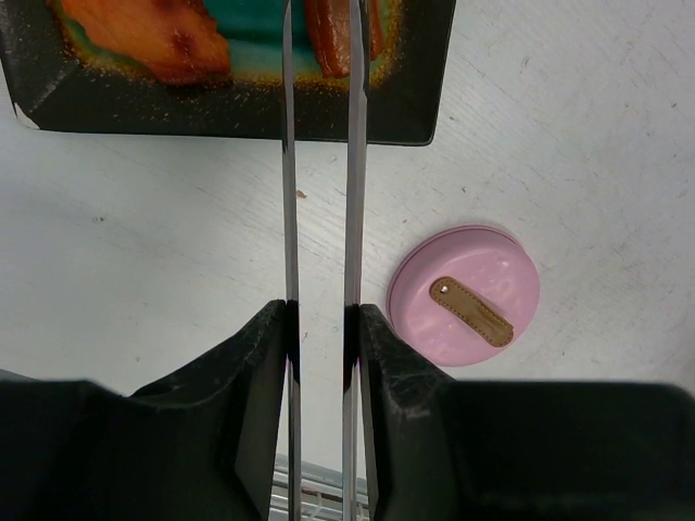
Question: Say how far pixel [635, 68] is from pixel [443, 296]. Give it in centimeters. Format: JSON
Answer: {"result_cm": 18.3}

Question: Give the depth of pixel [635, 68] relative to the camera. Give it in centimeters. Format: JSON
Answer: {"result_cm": 25.9}

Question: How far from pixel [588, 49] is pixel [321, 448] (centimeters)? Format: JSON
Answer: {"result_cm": 35.3}

